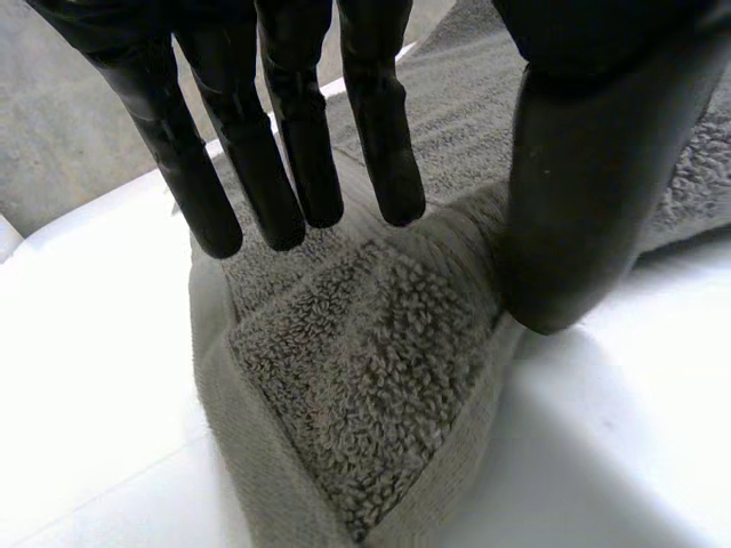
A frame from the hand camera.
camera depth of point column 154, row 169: 587mm
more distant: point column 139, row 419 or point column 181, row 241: point column 181, row 241
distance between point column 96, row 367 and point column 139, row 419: 67mm
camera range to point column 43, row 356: 276mm
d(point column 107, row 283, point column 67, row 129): 324mm
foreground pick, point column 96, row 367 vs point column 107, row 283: point column 96, row 367
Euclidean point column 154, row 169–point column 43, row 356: 373mm
